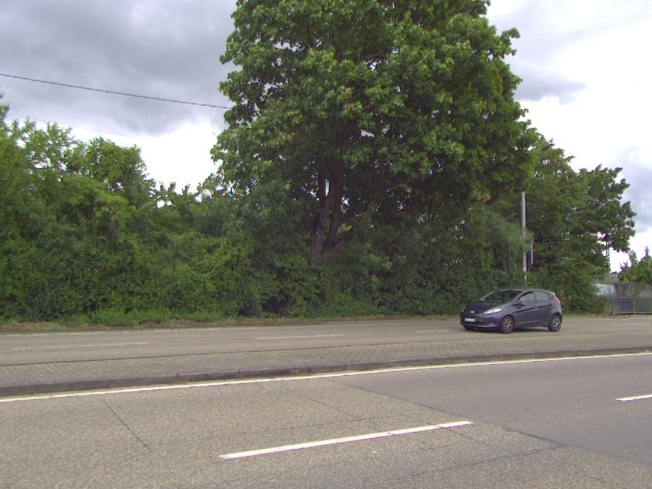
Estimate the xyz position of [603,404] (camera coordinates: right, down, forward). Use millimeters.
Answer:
(3505, 1964, 7481)

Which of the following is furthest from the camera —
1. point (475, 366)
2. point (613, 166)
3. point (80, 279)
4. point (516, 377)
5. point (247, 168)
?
point (613, 166)

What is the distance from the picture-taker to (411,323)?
791 inches

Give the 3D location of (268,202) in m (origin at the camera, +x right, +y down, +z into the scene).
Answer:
(-2.05, -1.40, 20.11)

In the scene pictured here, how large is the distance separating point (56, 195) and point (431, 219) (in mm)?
16041

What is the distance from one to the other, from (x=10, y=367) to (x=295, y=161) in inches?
606

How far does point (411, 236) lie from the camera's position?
25.2m

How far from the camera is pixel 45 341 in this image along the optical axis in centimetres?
1222

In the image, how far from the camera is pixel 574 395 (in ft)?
26.0

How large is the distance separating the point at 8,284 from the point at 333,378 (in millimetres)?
11302

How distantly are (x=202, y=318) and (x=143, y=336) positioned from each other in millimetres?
4866

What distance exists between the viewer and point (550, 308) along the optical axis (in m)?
20.2

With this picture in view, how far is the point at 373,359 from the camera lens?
33.7ft

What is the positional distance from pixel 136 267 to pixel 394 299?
1187 cm

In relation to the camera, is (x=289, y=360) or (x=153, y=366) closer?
(x=153, y=366)

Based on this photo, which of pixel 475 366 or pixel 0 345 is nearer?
pixel 475 366

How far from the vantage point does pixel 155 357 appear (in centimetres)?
948

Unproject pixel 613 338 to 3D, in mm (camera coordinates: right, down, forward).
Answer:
(7387, 2347, 15374)

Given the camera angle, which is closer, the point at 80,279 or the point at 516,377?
the point at 516,377

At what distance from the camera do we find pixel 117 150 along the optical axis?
61.3 feet

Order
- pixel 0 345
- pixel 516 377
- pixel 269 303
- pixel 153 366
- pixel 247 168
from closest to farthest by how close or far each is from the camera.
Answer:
1. pixel 153 366
2. pixel 516 377
3. pixel 0 345
4. pixel 247 168
5. pixel 269 303

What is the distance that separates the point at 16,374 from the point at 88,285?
32.8ft

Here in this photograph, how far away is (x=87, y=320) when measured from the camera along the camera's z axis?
54.7 feet
